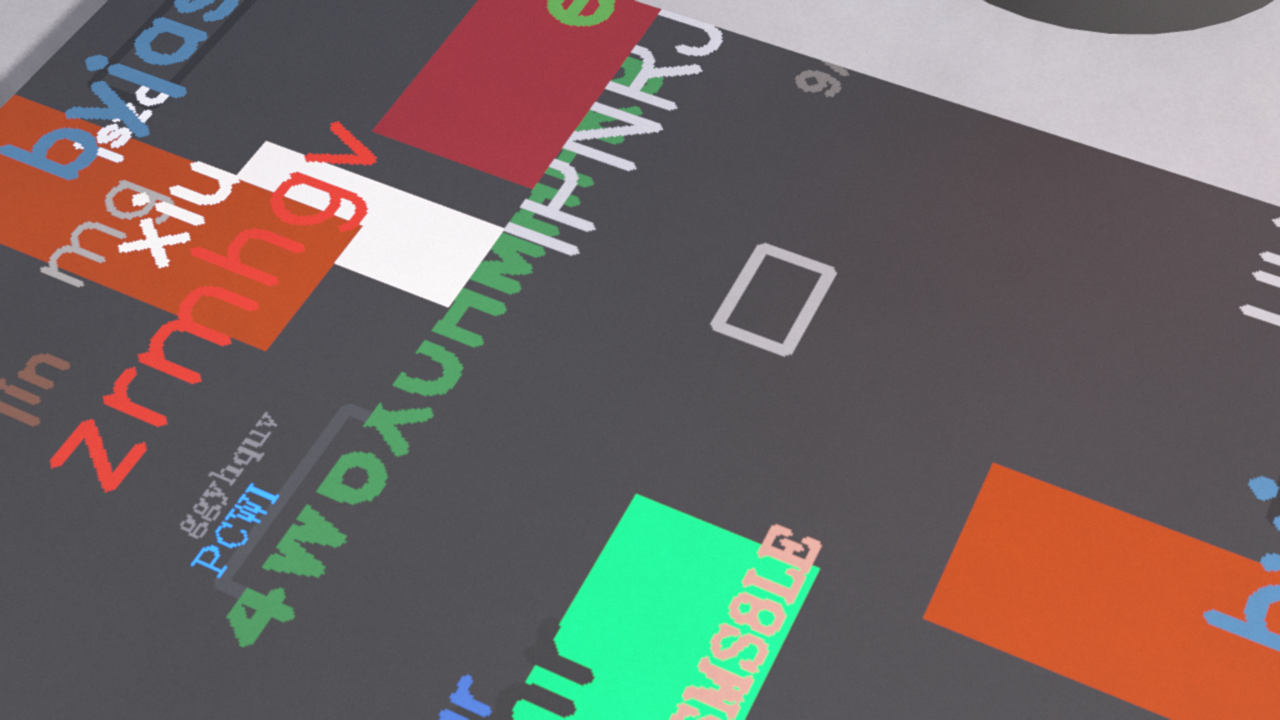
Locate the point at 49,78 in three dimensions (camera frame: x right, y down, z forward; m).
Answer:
(-0.088, -0.042, 0.268)

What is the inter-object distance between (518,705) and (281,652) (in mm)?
29

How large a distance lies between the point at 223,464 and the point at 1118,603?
11.0cm

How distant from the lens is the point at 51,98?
0.265m

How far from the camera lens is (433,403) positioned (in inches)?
9.06

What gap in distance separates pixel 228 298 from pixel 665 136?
2.59 inches

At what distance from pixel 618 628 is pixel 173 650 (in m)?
0.052

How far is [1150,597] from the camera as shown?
21.1cm

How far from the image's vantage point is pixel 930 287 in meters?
0.241

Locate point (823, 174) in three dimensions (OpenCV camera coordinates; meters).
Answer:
(0.026, -0.026, 0.254)

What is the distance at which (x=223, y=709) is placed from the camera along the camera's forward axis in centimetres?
20.4

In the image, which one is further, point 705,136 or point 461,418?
point 705,136

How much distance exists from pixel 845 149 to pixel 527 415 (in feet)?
0.208

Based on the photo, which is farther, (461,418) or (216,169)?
(216,169)

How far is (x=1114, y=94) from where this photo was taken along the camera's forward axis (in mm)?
277

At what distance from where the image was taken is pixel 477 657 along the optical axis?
20.8cm

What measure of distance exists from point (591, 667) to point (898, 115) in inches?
3.88

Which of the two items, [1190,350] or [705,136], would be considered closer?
[1190,350]

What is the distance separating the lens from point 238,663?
208mm

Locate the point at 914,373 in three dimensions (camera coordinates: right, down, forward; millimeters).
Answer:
(35, 2, 232)

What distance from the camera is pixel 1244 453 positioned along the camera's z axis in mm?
224
